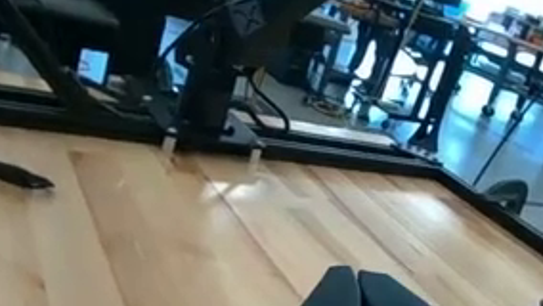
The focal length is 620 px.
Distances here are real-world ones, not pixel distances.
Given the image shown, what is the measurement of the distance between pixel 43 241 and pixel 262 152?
13.68 inches

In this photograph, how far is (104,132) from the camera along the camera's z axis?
0.661m

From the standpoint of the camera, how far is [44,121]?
630 millimetres

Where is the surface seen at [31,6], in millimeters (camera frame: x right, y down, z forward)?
(-335, -204, 895)

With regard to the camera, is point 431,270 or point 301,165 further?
point 301,165

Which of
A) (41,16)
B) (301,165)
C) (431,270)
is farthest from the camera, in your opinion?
(41,16)

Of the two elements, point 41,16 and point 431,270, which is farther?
point 41,16

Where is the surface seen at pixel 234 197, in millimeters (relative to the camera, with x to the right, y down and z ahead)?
(-36, 45, 613)

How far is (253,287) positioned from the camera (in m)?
0.460

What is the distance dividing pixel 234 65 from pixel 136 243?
27.4 cm

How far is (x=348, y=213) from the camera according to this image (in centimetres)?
66.6

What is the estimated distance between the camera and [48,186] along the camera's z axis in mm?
513

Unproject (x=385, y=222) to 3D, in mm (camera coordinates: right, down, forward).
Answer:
(125, 76, 668)

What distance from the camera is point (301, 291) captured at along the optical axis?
0.475 meters

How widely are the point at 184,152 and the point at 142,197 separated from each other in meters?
0.144

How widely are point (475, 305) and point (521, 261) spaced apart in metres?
0.172

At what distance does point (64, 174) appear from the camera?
0.550 m

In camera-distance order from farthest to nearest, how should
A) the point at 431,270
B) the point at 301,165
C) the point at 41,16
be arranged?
1. the point at 41,16
2. the point at 301,165
3. the point at 431,270

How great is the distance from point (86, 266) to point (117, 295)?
36 mm

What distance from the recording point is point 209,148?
70.2 centimetres

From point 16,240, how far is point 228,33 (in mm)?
325

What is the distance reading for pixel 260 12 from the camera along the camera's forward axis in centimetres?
64.3
